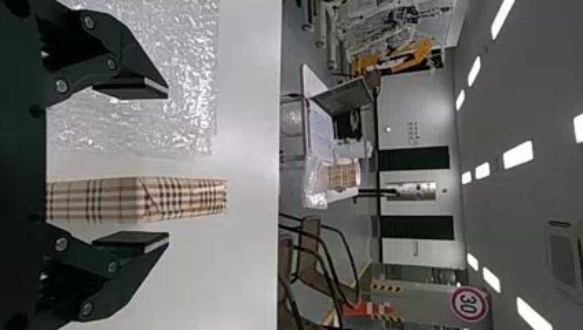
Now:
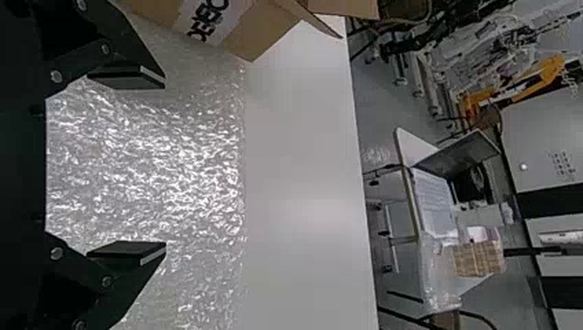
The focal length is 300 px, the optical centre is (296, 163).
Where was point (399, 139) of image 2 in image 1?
[304, 74]
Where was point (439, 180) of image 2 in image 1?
[326, 116]
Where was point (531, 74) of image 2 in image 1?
[408, 51]
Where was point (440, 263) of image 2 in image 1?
[318, 175]
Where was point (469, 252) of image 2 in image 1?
[338, 171]
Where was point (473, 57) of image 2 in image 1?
[371, 22]
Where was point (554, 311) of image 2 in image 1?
[383, 240]
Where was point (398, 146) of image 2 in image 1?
[302, 80]
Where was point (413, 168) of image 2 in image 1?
[310, 100]
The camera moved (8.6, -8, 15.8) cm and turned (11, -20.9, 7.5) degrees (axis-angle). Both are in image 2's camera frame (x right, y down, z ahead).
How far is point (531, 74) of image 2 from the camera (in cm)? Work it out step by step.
In image 1: (408, 51)
Lens distortion: small
With the camera's turn undone = (408, 51) rotated by (-11, 20.9, -7.5) degrees = (530, 73)
Disparity in x = 530 - 531 = -1 px, too small to triangulate
Depth ~ 500.4 cm
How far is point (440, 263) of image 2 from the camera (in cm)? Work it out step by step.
In image 1: (318, 175)
Lens distortion: small
With the camera's turn undone = (318, 175) rotated by (-11, 20.9, -7.5) degrees = (445, 227)
Disparity in y = 227 - 263 = -36 px
Pixels from centre = 227 - 163 = 64 px
Depth = (focal length * move down - pixels from centre * move ahead) / disparity = (300 * (-8) - 64 * 15.8) / (-36) = (-2400 - 1011.2) / (-36) = -3411.2 / (-36) = 94.8 cm
